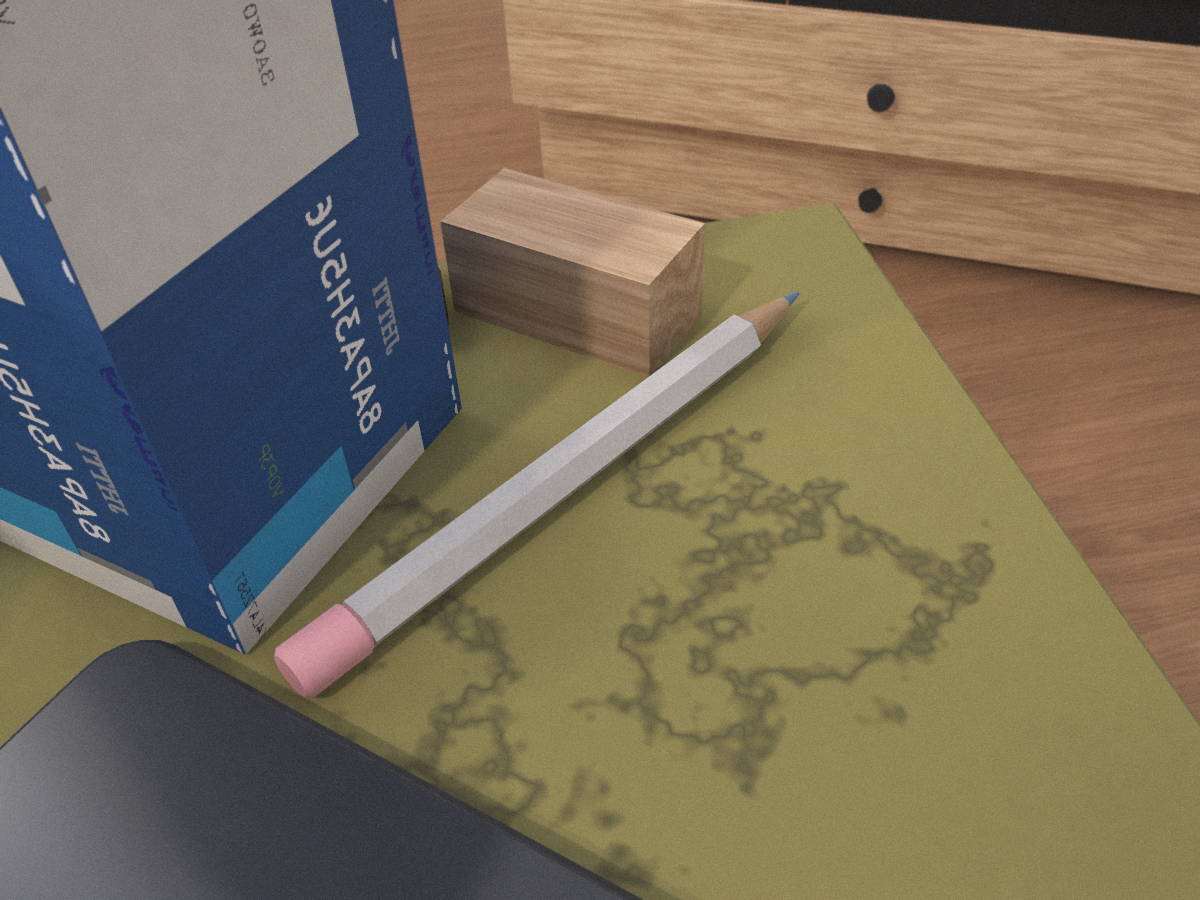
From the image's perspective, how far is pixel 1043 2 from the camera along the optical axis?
47.67 inches

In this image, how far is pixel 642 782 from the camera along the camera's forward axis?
17.6cm

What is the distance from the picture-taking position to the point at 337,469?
8.03 inches

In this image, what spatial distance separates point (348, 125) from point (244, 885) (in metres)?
0.12

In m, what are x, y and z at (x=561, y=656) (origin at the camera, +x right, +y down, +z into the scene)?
(-0.007, 0.037, 0.194)

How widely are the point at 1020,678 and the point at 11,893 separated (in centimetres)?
16.2

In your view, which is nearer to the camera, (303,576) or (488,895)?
(488,895)

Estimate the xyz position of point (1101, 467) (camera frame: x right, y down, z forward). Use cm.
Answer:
(48.5, 1.7, 105.2)

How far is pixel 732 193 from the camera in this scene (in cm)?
132.3

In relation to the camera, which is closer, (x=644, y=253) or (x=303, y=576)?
(x=303, y=576)

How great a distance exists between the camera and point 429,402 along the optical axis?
0.745ft

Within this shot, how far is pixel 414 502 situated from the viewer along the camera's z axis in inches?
8.74

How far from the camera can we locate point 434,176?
58.63 inches

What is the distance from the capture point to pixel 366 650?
0.19 m

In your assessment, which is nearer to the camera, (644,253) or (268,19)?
(268,19)

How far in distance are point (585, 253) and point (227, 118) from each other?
98 mm

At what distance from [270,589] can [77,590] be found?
0.140ft
